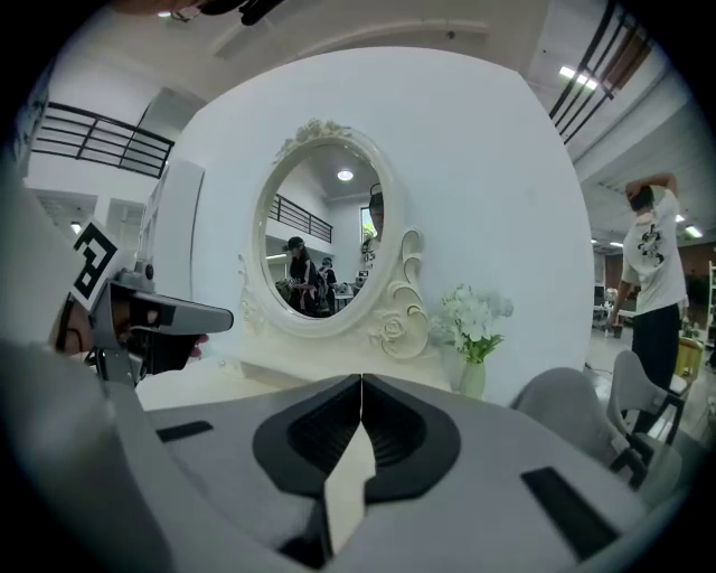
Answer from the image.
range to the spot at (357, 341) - 0.429 meters
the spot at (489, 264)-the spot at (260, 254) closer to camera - the spot at (489, 264)
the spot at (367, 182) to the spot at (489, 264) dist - 0.380 meters
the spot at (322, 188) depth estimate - 0.473 meters
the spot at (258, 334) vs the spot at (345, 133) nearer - the spot at (345, 133)
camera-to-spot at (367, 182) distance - 0.417 meters
